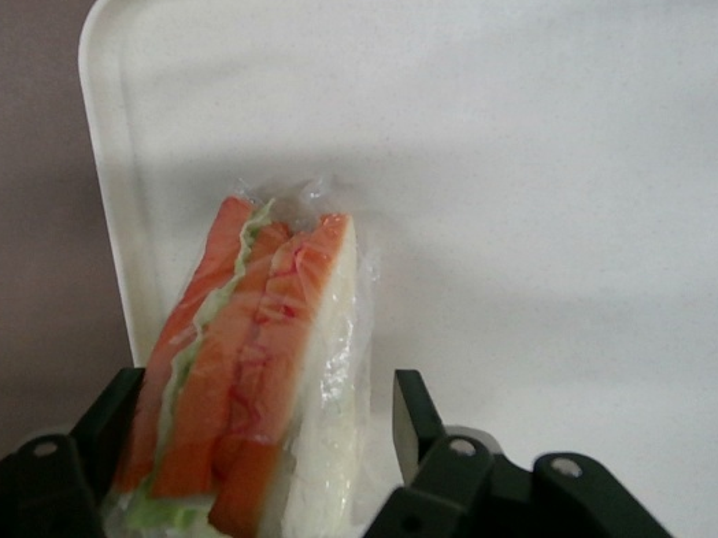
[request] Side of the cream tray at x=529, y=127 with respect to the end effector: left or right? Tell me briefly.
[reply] That's right.
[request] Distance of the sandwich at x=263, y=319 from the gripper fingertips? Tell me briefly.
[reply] My estimate: 2.3 centimetres.
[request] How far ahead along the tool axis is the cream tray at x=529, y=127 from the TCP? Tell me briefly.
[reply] 4.1 centimetres ahead.
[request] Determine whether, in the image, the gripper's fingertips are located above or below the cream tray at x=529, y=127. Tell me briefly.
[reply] The gripper's fingertips appear below the cream tray at x=529, y=127 in the image.
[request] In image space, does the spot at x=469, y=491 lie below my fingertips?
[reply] Yes.
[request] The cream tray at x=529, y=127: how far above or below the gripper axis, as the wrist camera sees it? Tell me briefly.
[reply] Nudge it 7.9 centimetres up.
